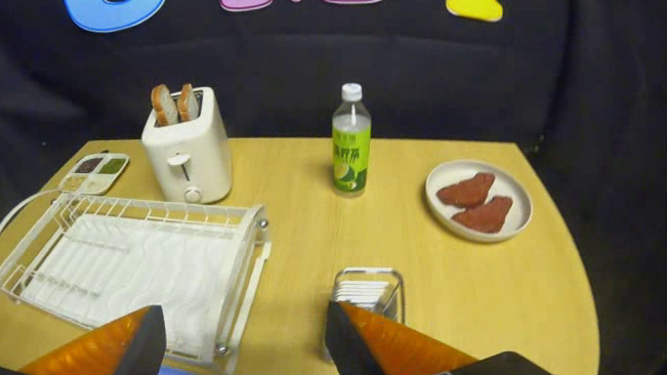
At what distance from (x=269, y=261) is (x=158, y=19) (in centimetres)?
61.9

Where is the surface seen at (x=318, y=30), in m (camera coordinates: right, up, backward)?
(-0.014, 0.376, -0.637)

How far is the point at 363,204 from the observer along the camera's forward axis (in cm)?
56.3

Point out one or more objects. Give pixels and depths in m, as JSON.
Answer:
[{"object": "rack", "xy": [128, 274], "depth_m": 0.410}]

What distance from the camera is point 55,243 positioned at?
439mm

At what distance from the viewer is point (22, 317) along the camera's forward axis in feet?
1.030

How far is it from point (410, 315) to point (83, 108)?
93.1 cm

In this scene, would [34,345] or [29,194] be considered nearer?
[34,345]

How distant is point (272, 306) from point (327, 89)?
1.803 feet

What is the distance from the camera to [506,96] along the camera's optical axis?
2.555ft

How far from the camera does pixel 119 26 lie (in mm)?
561

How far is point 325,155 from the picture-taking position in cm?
68.2

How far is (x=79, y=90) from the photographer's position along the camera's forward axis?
658mm

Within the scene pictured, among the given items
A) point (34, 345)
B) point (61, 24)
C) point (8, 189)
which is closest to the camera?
point (34, 345)

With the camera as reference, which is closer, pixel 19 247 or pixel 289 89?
pixel 19 247

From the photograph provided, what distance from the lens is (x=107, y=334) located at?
0.093 metres

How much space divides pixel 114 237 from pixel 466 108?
84.6 centimetres

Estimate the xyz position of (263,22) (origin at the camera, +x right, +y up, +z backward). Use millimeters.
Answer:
(-125, 396, -611)
